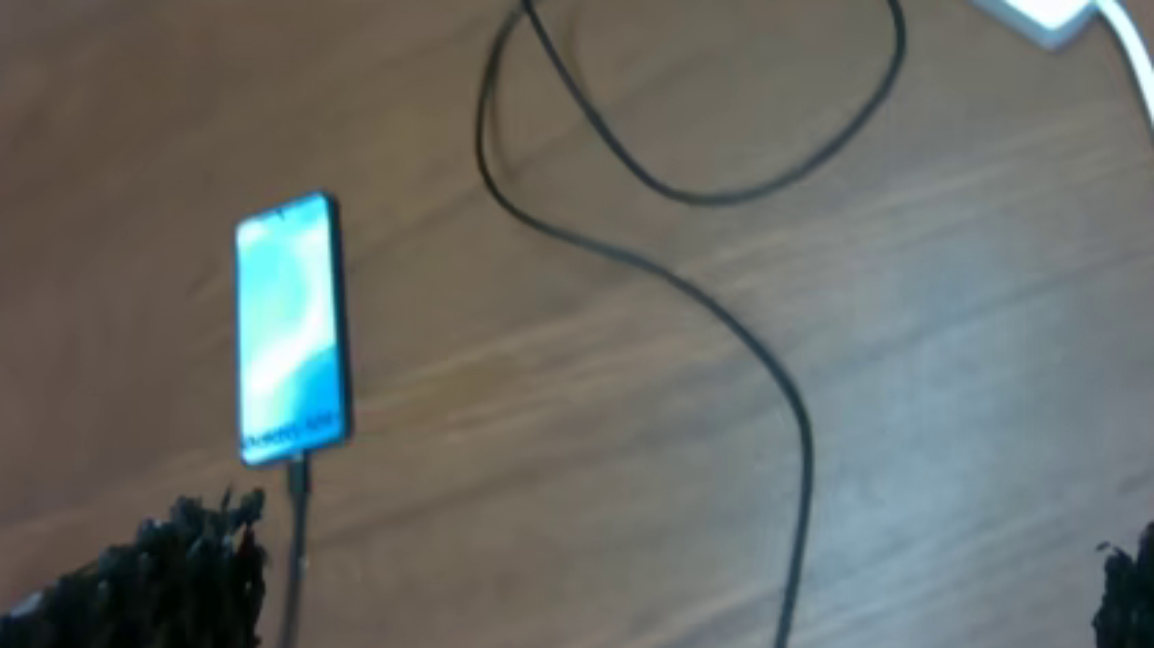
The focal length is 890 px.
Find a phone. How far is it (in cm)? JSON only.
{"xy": [293, 373], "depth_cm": 52.4}
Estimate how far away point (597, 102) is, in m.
0.524
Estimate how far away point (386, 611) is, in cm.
47.0
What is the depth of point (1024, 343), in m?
0.409
